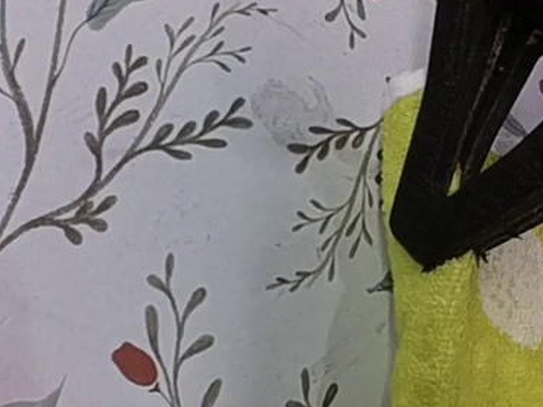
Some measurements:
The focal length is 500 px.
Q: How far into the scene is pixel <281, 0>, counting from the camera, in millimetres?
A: 138
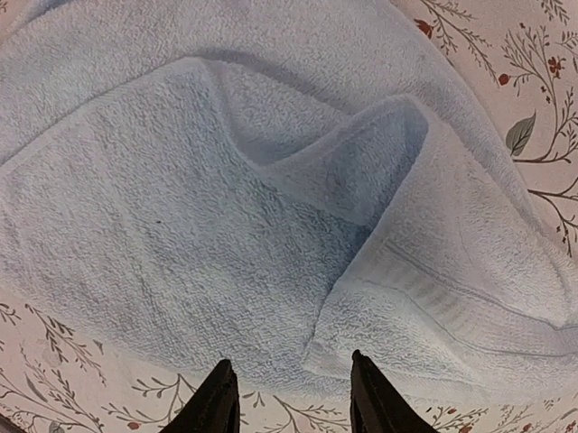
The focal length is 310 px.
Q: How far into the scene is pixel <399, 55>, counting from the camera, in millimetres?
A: 125
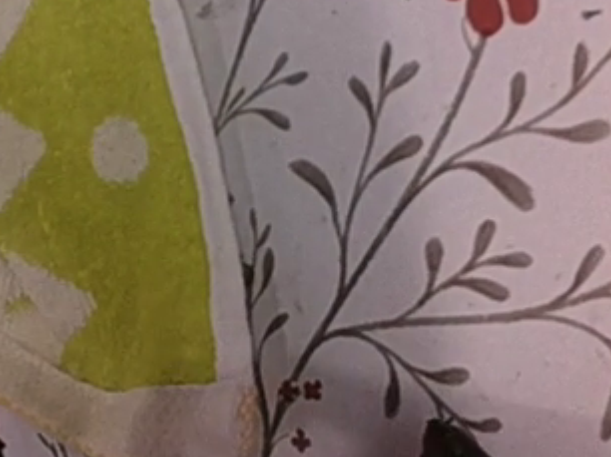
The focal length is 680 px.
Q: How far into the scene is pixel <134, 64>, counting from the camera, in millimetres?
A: 129
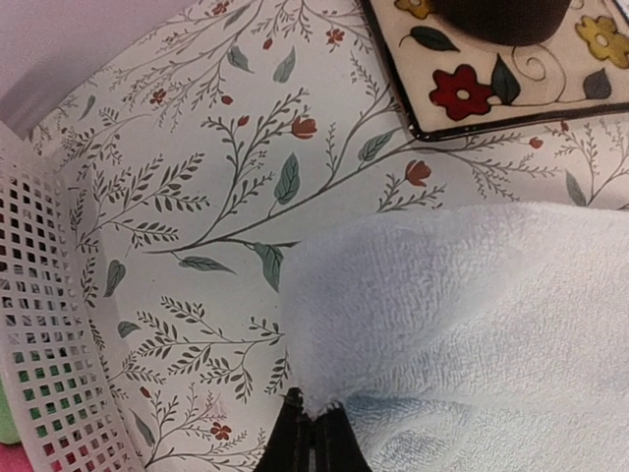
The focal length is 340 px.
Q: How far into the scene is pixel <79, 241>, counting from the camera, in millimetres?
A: 232
